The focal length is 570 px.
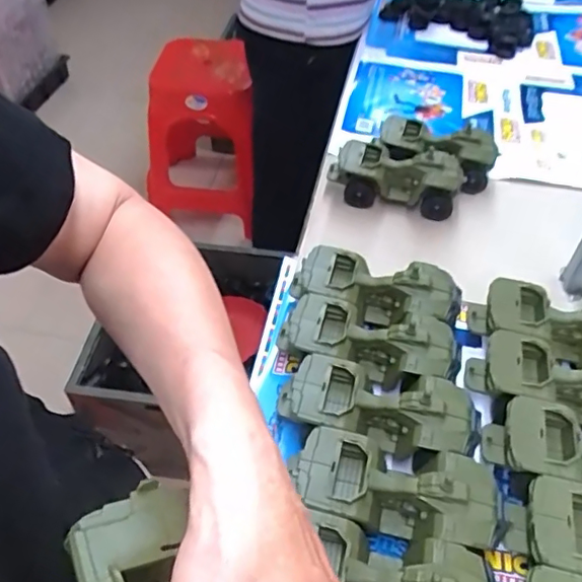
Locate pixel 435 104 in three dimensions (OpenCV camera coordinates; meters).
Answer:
(0.263, -0.339, 1.041)

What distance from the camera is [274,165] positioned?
1426 mm

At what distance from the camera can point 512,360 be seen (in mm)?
594

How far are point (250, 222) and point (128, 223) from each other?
1.31 m

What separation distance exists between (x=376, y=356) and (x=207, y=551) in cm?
43.4

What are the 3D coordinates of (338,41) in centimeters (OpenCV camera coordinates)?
(9.3, -49.5, 113.2)

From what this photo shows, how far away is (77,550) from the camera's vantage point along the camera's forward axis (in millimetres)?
234

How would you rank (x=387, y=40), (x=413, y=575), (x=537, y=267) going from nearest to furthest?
1. (x=413, y=575)
2. (x=537, y=267)
3. (x=387, y=40)

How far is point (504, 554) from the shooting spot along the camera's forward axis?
522mm

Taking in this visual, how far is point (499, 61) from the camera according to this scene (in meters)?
1.20

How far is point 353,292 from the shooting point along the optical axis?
0.65 metres

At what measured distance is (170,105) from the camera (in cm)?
152.4

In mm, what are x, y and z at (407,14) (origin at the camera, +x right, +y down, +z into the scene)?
(253, -602, 1245)

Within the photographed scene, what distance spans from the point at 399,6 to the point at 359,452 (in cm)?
105.4

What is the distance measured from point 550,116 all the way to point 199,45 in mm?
981

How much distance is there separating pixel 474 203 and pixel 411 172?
0.12 m

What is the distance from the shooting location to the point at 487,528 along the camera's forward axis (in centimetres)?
48.0

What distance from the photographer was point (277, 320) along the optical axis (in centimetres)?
69.6

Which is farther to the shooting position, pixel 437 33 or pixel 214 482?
pixel 437 33

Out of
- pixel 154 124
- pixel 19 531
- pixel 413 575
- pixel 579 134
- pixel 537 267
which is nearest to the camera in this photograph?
pixel 19 531

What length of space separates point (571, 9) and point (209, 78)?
35.04 inches

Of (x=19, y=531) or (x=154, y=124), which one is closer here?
(x=19, y=531)

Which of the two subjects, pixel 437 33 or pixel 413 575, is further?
pixel 437 33
